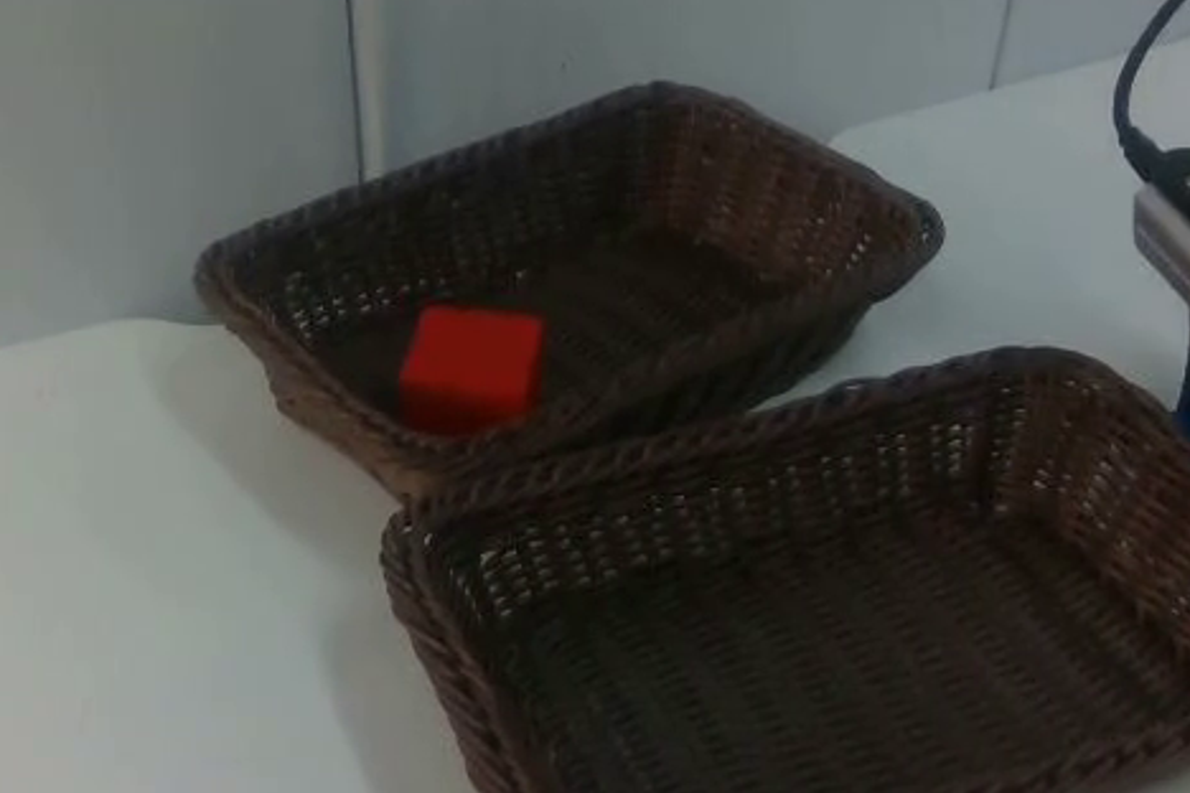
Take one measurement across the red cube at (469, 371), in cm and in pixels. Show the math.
True span ≈ 5.2 cm
Edge pixels: (403, 371), (537, 371)
Span in pixels = 537 - 403 = 134 px
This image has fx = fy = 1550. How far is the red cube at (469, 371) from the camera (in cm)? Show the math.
Distance from the camera = focal length · true span / span in pixels = 1550 · 5.2 / 134 = 60.1 cm
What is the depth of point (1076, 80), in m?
0.933
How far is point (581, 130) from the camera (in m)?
0.752
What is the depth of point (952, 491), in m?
0.613
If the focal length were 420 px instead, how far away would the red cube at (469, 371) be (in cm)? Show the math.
Distance from the camera = focal length · true span / span in pixels = 420 · 5.2 / 134 = 16.3 cm
